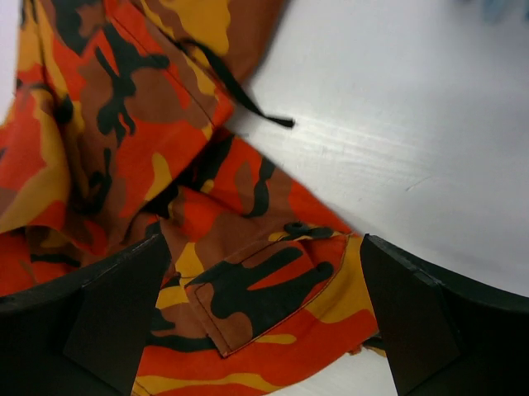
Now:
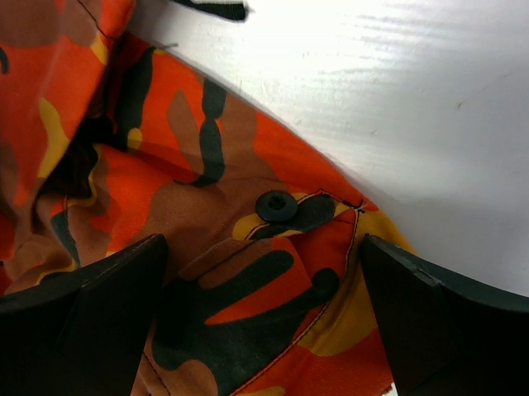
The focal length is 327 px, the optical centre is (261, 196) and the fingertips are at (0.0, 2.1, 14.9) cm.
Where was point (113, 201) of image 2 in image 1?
[186, 219]
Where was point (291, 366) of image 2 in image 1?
[300, 323]
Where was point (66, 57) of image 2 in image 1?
[182, 132]
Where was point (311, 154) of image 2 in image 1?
[321, 207]
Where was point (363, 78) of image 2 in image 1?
[355, 168]
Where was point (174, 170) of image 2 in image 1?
[231, 207]
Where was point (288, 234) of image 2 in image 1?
[301, 238]
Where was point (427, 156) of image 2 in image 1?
[388, 215]
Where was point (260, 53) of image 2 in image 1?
[298, 146]
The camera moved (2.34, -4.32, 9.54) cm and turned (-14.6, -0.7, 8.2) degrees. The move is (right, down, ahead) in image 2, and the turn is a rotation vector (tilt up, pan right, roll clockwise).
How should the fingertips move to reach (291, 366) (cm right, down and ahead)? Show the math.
Same point in image 1: (300, 323)
Lens distortion: small
Corrected for the turn = (300, 323) rotated by (14.6, 0.7, -8.2) degrees = (313, 228)
Disparity in y = 228 - 366 = -138 px
Pixels from centre = 228 - 196 = 32 px
Depth = (focal length * move down - pixels from centre * move ahead) / disparity = (327 * (-4.32) - 32 * 9.54) / (-138) = (-1412.64 - 305.28) / (-138) = -1717.92 / (-138) = 12.4 cm
Right of the camera = (x - centre x) * depth / focal length = (291 - 261) * 12.4 / 327 = 1.1 cm
Down from the camera = (y - centre y) * depth / focal length = (366 - 196) * 12.4 / 327 = 6.4 cm
From the fingertips = (right, down, depth) - fingertips = (1.1, 6.4, 12.4) - (0.0, 2.1, 14.9) = (1.1, 4.3, -2.5) cm
Between the fingers? maybe
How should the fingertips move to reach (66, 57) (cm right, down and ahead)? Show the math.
Same point in image 1: (182, 132)
Lens distortion: small
Corrected for the turn = (182, 132) rotated by (14.6, 0.7, -8.2) degrees = (165, 53)
Disparity in x = 165 - 66 = 99 px
Pixels from centre = 165 - 261 = -96 px
Depth = (focal length * move right - pixels from centre * move ahead) / disparity = (327 * 2.34 - (-96) * 9.54) / 99 = (765.18 - (-915.84)) / 99 = 1681.02 / 99 = 17.0 cm
Right of the camera ≈ -10.3 cm
Down from the camera ≈ -7.4 cm
From the fingertips = (right, down, depth) - fingertips = (-10.3, -7.4, 17.0) - (0.0, 2.1, 14.9) = (-10.3, -9.5, 2.1) cm
Between the fingers? no
